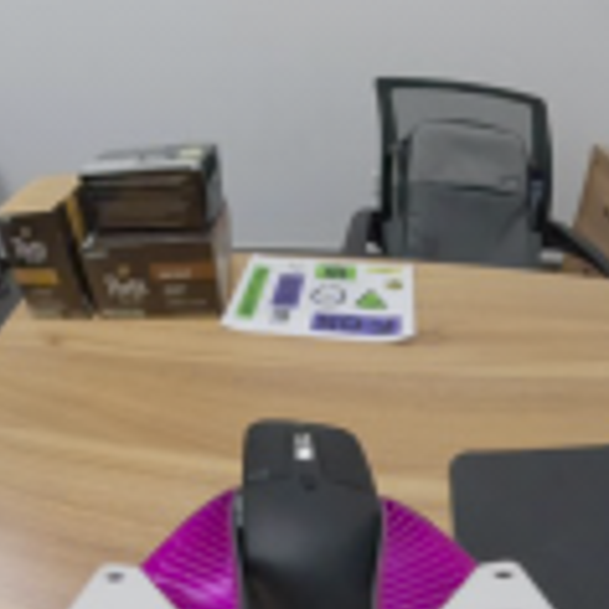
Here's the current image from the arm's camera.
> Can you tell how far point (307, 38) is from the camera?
134.2 cm
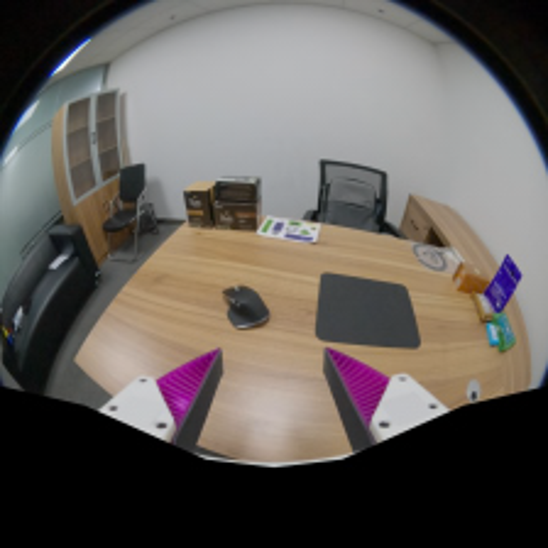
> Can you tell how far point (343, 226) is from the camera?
105.1 cm
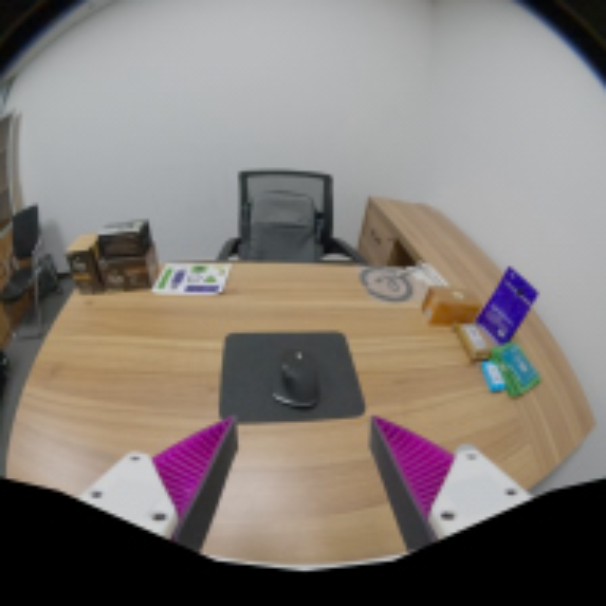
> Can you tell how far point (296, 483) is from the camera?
35.0 cm
